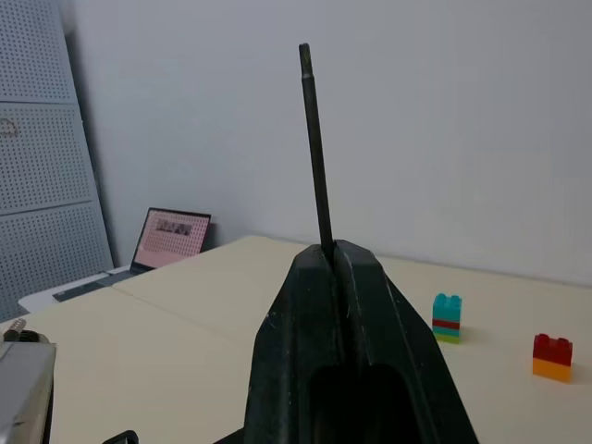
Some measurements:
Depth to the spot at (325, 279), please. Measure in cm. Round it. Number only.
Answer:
7
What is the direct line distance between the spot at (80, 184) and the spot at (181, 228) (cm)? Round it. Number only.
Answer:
51
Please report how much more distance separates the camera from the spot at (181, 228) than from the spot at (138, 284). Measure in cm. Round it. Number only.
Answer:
35
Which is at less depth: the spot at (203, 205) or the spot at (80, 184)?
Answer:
spot at (203, 205)
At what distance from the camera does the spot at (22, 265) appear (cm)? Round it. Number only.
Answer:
115
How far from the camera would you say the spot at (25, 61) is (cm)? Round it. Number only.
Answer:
111
